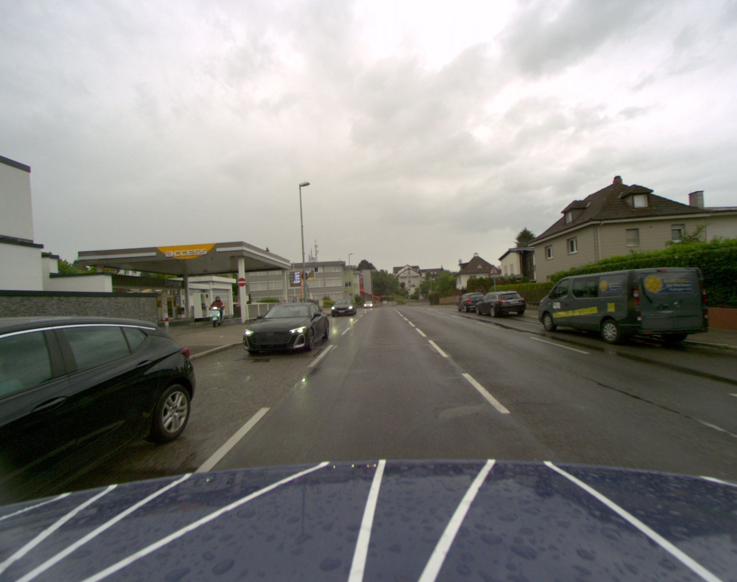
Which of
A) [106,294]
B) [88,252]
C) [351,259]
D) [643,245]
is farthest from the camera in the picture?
[351,259]

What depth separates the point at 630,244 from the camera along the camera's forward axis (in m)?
23.3

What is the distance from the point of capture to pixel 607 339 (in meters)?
8.38

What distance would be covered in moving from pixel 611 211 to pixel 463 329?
1844 cm

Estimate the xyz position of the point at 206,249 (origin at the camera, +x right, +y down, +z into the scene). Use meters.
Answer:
(-10.25, -2.58, 21.09)

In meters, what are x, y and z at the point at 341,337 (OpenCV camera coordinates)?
(-1.08, 1.91, 13.07)

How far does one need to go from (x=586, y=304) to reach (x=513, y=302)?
865 cm

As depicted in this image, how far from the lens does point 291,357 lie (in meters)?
9.14

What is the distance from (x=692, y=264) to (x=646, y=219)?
55.8 feet

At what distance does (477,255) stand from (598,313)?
62.8 metres

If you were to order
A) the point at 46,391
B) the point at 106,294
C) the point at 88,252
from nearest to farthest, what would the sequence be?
the point at 46,391
the point at 106,294
the point at 88,252

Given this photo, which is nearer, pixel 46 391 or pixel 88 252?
pixel 46 391

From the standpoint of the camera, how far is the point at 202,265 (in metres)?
25.9

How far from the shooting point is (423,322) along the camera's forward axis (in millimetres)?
18778

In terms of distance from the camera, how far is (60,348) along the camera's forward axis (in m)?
2.78

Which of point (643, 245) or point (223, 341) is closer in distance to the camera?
point (223, 341)

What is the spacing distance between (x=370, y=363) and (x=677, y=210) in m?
28.6

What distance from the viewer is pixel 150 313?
1271cm

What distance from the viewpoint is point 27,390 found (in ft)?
8.31

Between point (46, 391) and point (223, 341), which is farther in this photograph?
point (223, 341)

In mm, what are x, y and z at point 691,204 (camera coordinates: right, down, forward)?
(24828, -6623, 23827)

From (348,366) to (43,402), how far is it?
568 centimetres

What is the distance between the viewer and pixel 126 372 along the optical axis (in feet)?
10.8
